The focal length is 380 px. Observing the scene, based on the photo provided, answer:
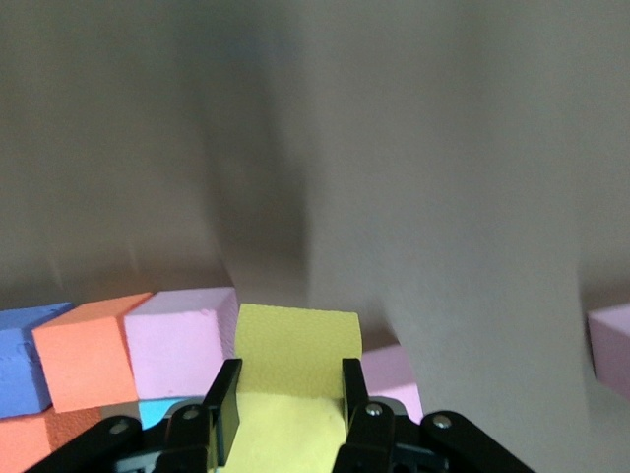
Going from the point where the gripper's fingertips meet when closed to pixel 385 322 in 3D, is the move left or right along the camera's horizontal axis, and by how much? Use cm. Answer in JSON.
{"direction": "right", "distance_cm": 6.6}

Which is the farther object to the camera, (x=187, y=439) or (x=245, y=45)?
(x=245, y=45)

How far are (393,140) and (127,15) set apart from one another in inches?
8.74

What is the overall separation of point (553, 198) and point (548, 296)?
7.8cm

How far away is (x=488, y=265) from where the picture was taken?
0.30 metres

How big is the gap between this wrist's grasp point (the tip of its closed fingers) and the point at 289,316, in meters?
0.03

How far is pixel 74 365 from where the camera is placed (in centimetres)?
26.0

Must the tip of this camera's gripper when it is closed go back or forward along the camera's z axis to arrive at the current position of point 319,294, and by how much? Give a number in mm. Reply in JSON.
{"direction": "forward", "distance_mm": 144}

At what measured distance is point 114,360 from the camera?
258mm

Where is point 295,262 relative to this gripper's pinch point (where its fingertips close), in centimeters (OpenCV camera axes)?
(-0.6, -4.0, 14.2)

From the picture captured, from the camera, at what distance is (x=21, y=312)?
302 mm

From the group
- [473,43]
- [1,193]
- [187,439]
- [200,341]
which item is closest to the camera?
[187,439]

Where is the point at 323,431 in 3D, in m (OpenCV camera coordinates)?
(0.002, 0.073, 0.144)

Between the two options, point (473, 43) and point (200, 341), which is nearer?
point (200, 341)

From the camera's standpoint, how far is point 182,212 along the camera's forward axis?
30.3cm

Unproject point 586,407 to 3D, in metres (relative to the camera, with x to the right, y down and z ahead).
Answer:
(0.225, 0.141, 0.315)

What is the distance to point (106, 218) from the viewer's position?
30.5cm

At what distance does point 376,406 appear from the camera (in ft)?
0.38

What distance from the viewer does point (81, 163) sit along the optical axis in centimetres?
29.9

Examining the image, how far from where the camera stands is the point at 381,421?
0.11 meters

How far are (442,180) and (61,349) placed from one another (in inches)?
11.79

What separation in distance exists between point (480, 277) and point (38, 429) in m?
0.34

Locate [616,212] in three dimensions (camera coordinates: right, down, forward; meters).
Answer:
(0.233, -0.020, 0.294)

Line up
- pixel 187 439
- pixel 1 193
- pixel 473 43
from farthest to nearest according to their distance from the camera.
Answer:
pixel 1 193
pixel 473 43
pixel 187 439

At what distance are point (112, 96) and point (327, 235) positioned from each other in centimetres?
19.8

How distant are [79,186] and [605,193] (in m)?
0.41
